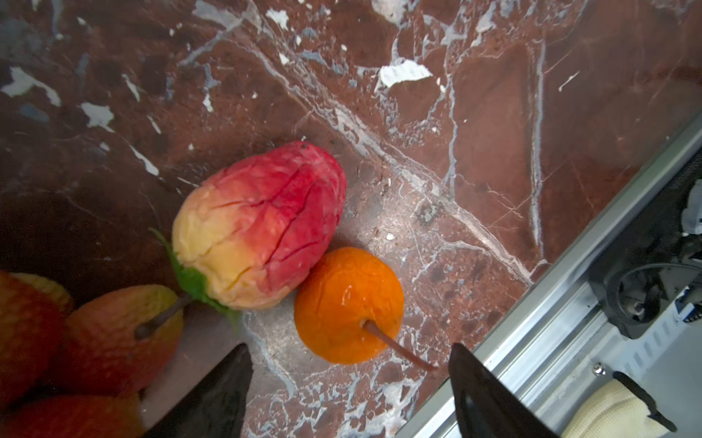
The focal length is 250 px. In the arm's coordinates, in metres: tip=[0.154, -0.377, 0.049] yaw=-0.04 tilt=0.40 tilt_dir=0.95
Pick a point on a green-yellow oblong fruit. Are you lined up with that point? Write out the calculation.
Green-yellow oblong fruit: at (106, 364)
Where the gripper would land: (344, 351)
Offset right in the image ≈ -0.079 m
Offset up in the image ≈ 0.008 m (as if seen from straight overhead; perspective puts the point's pixel below the landing spot)
Image right, in the arm's axes = (cos(yaw), sin(yaw)) = (cos(-0.04), sin(-0.04)) = (0.999, -0.040)
Image up, in the arm's axes = (-sin(yaw), cos(yaw)) = (0.040, 0.999)
Move = offset right * image right + offset up * image up = -0.079 * (0.999, -0.040) + 0.008 * (0.040, 0.999) = (-0.079, 0.011) m
Target = tip + move = (0.154, -0.377) + (-0.079, 0.011) = (0.075, -0.366) m
Distance to move = sqrt((-0.079)^2 + 0.011^2) = 0.080 m
Lined up (within 0.02 m)? 0.080 >= 0.02, so no
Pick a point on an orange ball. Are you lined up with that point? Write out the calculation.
Orange ball: at (349, 292)
Where the gripper would land: (344, 351)
Offset right in the image ≈ 0.002 m
Offset up in the image ≈ 0.022 m
Image right, in the arm's axes = (cos(yaw), sin(yaw)) = (cos(-0.04), sin(-0.04)) = (0.999, -0.040)
Image up, in the arm's axes = (-sin(yaw), cos(yaw)) = (0.040, 0.999)
Move = offset right * image right + offset up * image up = 0.002 * (0.999, -0.040) + 0.022 * (0.040, 0.999) = (0.003, 0.022) m
Target = tip + move = (0.154, -0.377) + (0.003, 0.022) = (0.157, -0.355) m
Distance to move = sqrt(0.003^2 + 0.022^2) = 0.022 m
Lined up (within 0.02 m)? 0.022 >= 0.02, so no
